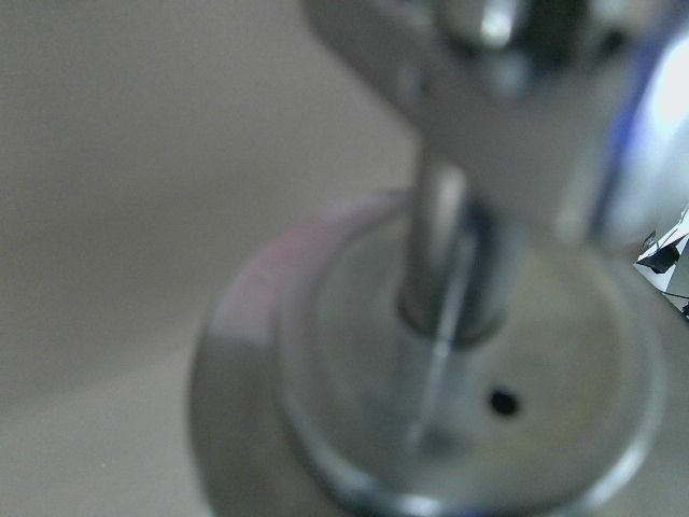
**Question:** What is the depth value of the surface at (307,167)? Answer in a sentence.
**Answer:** The range from the camera to the surface at (307,167) is 32.0 centimeters.

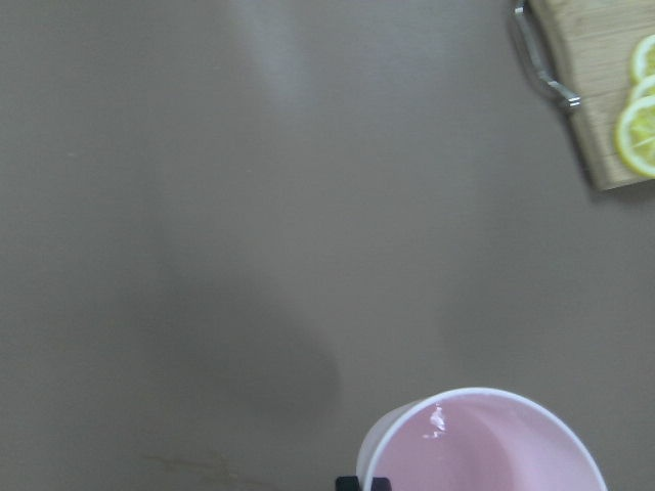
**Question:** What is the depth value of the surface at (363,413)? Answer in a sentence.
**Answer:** The range from the camera to the surface at (363,413) is 29.5 centimeters.

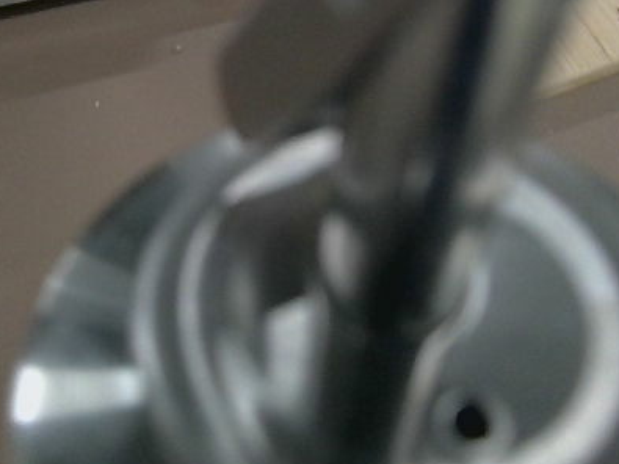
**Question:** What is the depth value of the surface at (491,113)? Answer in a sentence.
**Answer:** The range from the camera to the surface at (491,113) is 10.6 centimeters.

